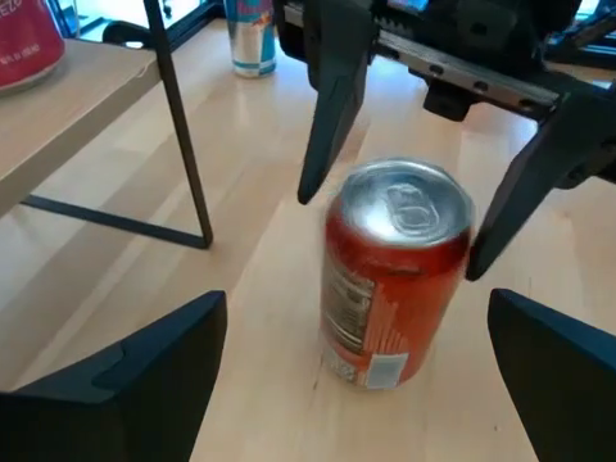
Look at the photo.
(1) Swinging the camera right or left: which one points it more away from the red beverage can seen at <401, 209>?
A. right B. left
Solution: B
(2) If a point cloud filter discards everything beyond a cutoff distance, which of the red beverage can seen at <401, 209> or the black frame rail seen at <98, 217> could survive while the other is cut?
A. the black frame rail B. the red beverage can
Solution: B
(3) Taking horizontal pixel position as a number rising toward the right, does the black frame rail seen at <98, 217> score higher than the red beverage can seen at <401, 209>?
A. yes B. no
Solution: B
